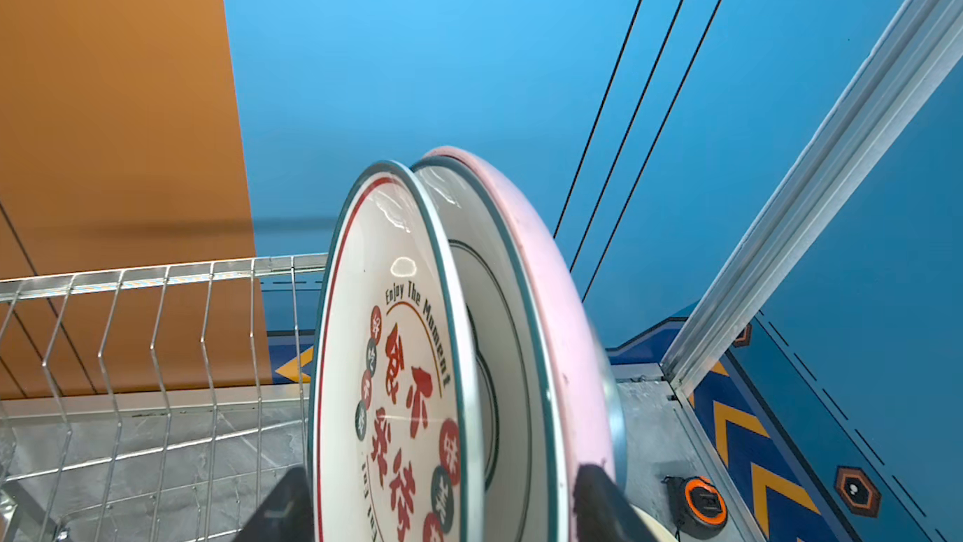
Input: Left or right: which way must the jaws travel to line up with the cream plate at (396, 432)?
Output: Left.
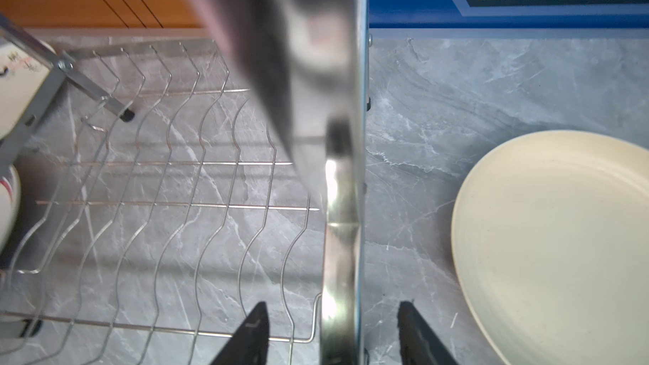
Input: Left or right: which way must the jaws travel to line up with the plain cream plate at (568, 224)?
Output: Right.
